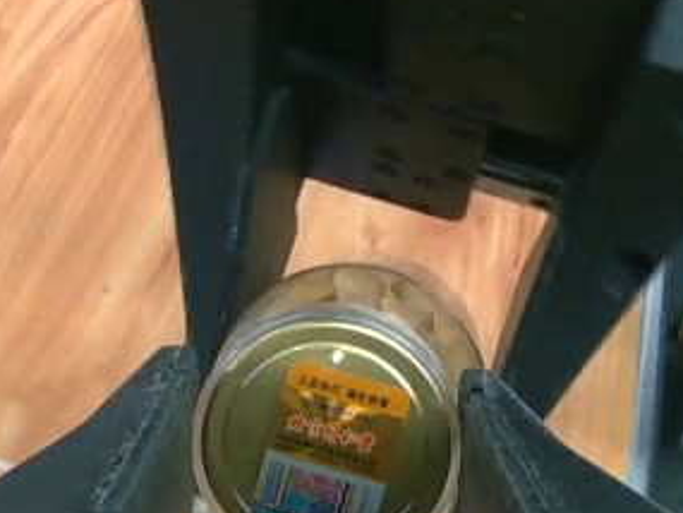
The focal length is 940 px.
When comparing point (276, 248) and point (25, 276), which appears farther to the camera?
point (25, 276)

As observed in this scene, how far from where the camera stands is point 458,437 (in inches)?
5.11

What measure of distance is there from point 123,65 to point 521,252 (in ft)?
0.906

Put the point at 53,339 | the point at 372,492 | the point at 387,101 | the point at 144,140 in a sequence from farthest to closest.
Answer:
the point at 144,140
the point at 53,339
the point at 387,101
the point at 372,492

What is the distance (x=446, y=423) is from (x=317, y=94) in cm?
7.7

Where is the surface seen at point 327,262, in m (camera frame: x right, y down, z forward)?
(-0.008, 0.003, 0.516)

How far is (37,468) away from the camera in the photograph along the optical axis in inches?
3.74

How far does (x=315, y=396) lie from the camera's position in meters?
0.136

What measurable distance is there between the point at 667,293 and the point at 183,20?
42.1cm

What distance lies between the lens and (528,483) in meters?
0.094

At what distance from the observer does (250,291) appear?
183 mm

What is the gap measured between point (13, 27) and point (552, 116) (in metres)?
0.524

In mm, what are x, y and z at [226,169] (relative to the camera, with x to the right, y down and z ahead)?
(-20, -15, 164)

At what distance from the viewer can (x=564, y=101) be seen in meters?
0.163

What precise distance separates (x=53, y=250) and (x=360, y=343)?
0.405 meters

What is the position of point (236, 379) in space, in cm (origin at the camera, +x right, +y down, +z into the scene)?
(-1.5, 1.8, 13.7)

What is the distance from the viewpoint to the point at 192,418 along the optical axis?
114 mm

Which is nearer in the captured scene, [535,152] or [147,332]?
[535,152]

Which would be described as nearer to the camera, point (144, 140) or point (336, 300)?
point (336, 300)

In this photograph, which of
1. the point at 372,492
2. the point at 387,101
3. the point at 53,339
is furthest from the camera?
the point at 53,339

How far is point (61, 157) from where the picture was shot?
21.57 inches

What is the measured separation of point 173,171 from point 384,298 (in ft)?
0.153

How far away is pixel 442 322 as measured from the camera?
0.514 feet
